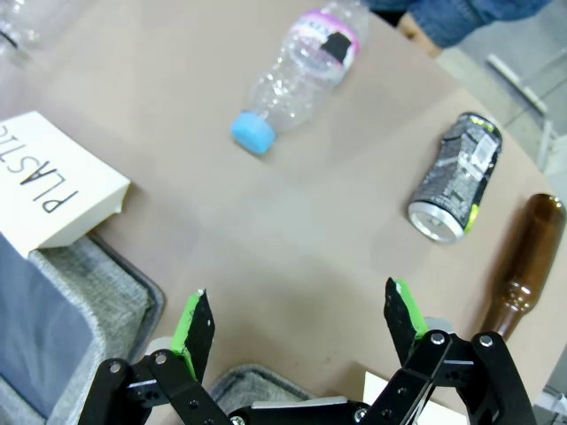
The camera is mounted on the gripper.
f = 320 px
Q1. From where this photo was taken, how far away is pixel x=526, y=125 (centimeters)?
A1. 140.1

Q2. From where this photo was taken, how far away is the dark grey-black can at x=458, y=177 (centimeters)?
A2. 23.0

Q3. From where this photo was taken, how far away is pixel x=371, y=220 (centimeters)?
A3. 26.4

